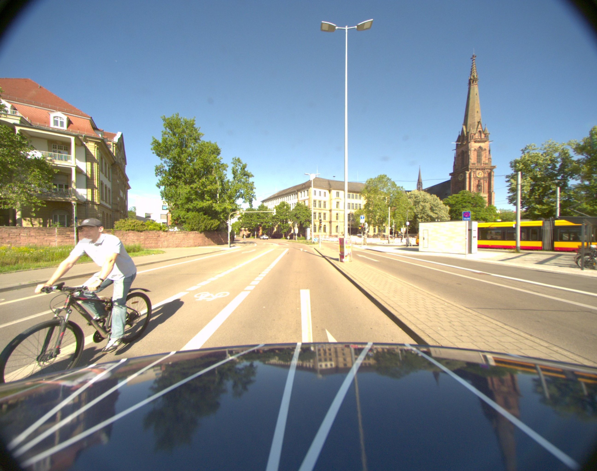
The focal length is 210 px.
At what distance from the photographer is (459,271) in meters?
10.1

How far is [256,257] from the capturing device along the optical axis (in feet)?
55.7

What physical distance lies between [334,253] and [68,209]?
120 feet

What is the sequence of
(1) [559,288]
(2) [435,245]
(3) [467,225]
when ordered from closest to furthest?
(1) [559,288] → (3) [467,225] → (2) [435,245]

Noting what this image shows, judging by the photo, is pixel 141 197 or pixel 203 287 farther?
pixel 141 197

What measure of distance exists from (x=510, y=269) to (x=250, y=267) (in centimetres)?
1329

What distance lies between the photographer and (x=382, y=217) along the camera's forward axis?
67833 mm

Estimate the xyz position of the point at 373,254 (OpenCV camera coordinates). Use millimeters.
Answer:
(6471, 1466, 18337)

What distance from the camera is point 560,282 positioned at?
25.2 ft

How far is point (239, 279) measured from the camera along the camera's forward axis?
27.4 ft

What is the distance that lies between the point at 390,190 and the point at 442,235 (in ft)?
164

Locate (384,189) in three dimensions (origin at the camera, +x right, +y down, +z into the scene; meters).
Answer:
(26.66, -15.19, 65.60)

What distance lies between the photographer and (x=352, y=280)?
7099 mm

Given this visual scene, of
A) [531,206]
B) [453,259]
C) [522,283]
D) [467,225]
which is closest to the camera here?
[522,283]

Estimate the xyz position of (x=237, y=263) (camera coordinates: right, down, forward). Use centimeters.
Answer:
(-403, 165, 1359)

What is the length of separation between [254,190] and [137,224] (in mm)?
19275

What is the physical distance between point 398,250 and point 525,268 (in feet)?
40.4

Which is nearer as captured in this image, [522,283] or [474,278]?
[522,283]

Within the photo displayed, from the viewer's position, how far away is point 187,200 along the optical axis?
106 feet

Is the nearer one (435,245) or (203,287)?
(203,287)

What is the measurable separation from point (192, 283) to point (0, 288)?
19.9ft

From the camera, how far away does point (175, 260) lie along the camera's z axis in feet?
50.4

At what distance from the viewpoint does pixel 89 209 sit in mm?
29517
